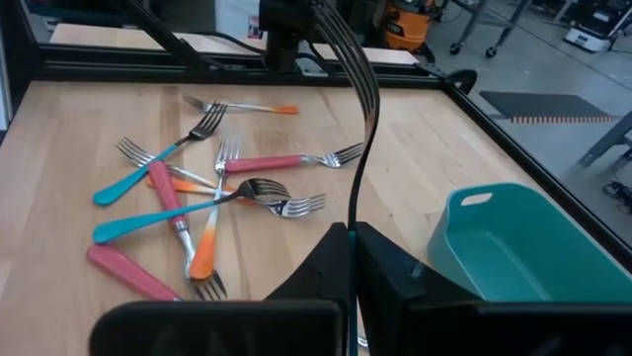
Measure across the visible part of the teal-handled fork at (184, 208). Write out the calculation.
Actual span ≈ 18.9 cm
Opposite edges: (93, 232), (282, 184)
Apparent span = √((282 - 93)² + (232 - 184)²) = 195 px
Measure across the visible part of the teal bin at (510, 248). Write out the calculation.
Actual span ≈ 16.1 cm
Opposite edges: (430, 242), (594, 242)
Apparent span = 594 - 430 = 164 px
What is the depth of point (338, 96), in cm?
56.7
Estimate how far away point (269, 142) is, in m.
0.438
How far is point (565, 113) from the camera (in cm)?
279.4
